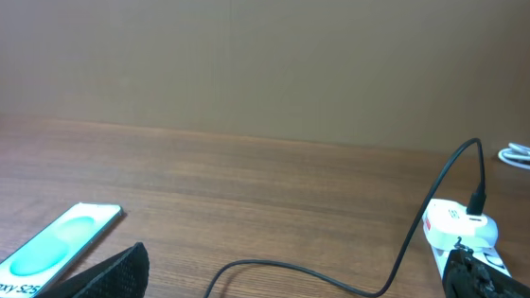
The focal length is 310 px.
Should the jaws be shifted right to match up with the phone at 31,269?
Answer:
Nope
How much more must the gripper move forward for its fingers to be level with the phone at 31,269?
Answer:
0.156 m
